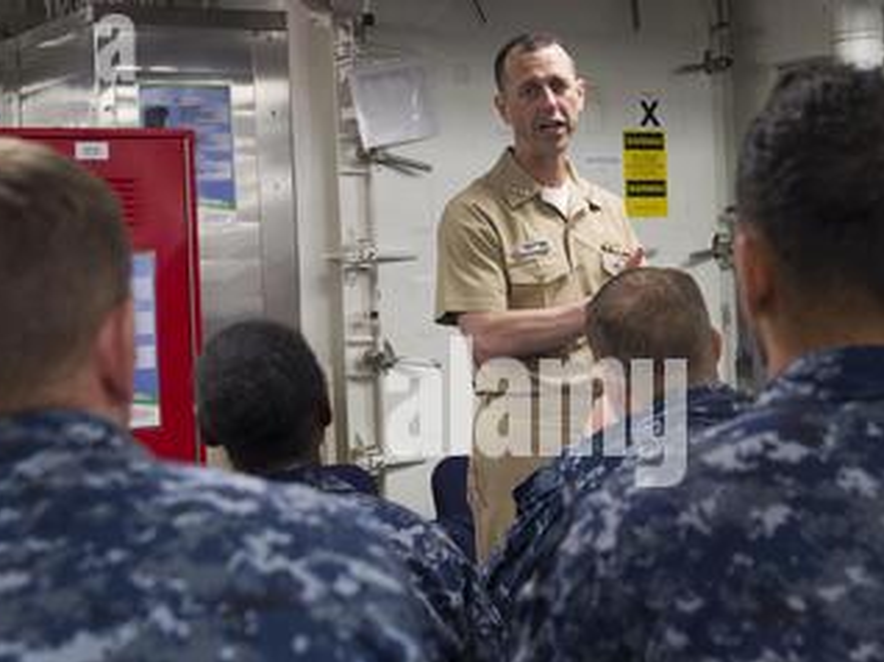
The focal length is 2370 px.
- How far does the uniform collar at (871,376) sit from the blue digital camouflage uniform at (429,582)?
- about 2.2 feet
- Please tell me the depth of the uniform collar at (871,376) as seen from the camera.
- about 6.7 feet
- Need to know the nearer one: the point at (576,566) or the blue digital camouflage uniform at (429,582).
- the point at (576,566)
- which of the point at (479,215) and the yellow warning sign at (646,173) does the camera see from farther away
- the yellow warning sign at (646,173)
